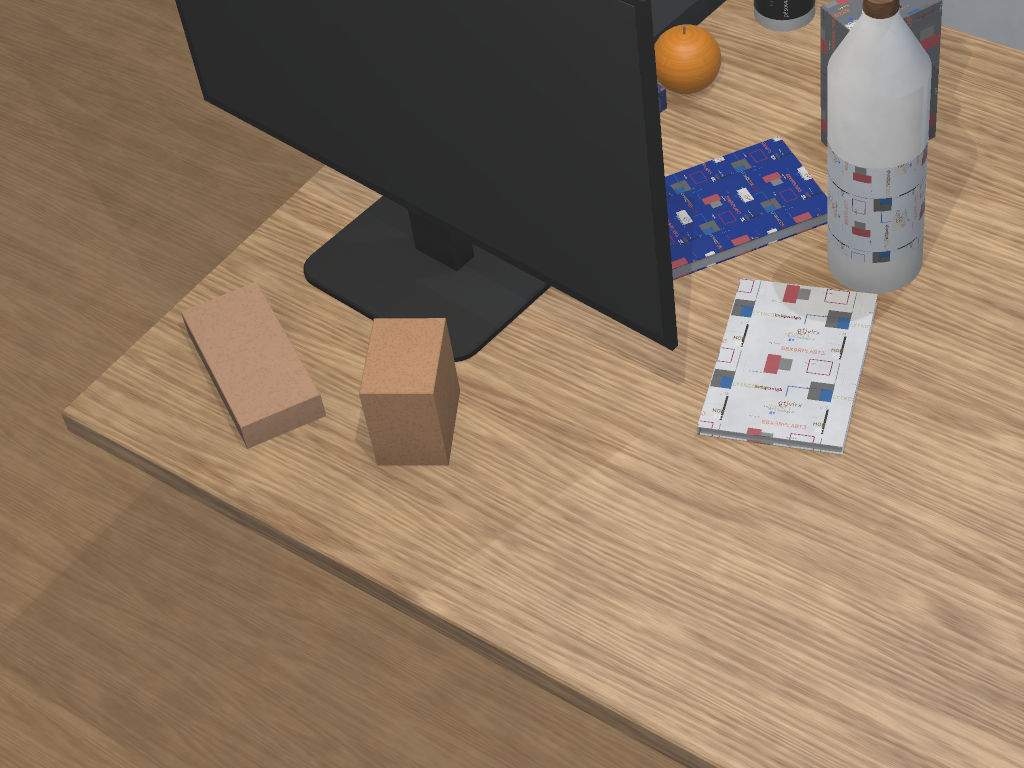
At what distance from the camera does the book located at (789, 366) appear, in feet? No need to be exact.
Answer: About 6 ft.
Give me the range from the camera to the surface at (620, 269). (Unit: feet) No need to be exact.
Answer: About 6 ft.
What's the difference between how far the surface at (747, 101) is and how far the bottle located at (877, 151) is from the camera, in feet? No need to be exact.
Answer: About 1 ft.
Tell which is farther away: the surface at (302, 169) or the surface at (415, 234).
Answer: The surface at (302, 169).
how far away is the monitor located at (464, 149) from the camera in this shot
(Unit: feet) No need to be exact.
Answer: About 6 ft.
